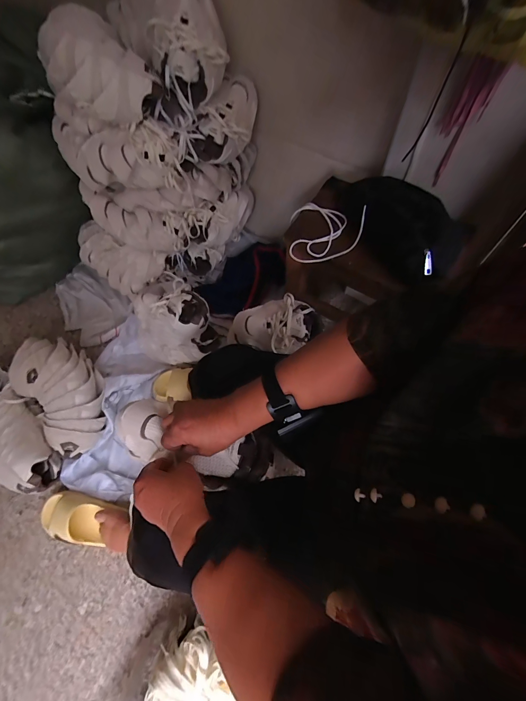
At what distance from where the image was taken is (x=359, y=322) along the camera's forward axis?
32.1 centimetres

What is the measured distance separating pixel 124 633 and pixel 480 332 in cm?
91.9

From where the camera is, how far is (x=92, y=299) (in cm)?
107.1

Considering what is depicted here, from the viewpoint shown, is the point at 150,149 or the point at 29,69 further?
the point at 29,69

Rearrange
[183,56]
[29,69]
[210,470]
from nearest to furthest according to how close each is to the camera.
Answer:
1. [210,470]
2. [183,56]
3. [29,69]

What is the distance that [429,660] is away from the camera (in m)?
0.160

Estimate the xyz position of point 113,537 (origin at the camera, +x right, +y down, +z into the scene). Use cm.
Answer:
(-34.8, 43.6, 71.0)

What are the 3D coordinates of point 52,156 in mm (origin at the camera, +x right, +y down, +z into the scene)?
(-540, -500, 782)

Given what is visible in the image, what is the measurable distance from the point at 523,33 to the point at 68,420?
106.8cm

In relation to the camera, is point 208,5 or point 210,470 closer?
point 210,470

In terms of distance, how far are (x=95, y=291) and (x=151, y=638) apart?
997mm

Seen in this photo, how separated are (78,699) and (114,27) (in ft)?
4.891

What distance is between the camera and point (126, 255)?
0.932 metres

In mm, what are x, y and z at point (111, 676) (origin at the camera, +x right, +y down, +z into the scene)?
(-325, 697, 650)

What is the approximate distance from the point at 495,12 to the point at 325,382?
42.9cm

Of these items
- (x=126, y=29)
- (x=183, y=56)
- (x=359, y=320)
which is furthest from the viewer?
(x=126, y=29)

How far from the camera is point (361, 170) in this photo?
75.5 cm

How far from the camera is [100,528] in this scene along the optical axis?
2.358 ft

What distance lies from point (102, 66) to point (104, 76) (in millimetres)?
15

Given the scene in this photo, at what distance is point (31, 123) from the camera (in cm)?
75.0

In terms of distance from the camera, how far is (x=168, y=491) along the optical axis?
1.134 feet

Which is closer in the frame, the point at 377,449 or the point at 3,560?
the point at 377,449

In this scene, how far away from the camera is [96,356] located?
1009mm
